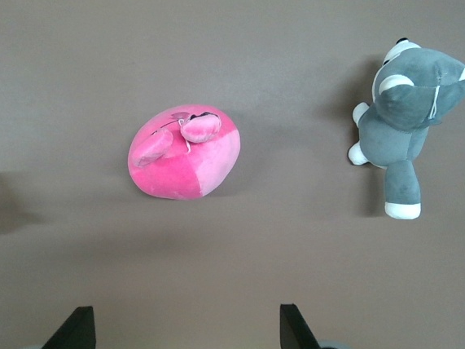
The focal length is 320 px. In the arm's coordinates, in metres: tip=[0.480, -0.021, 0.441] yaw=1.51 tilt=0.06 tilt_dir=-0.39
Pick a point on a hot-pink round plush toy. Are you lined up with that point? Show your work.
Hot-pink round plush toy: at (184, 152)
Going straight down, the gripper lands at: (204, 195)
Offset right in the image ≈ -0.025 m
Offset up in the image ≈ 0.071 m
Image right, in the arm's axes = (cos(yaw), sin(yaw)) = (cos(1.51), sin(1.51)) = (0.061, 0.998)
Image up, in the arm's axes = (-sin(yaw), cos(yaw)) = (-0.998, 0.061)
Move = offset right × image right + offset up × image up = -0.025 × (0.061, 0.998) + 0.071 × (-0.998, 0.061) = (-0.072, -0.021) m
Target = tip + move = (0.480, -0.021) + (-0.072, -0.021) = (0.408, -0.042) m
Length of the move = √((-0.072)² + (-0.021)²) = 0.075 m
Lined up (within 0.02 m)? 0.075 ≥ 0.02, so no
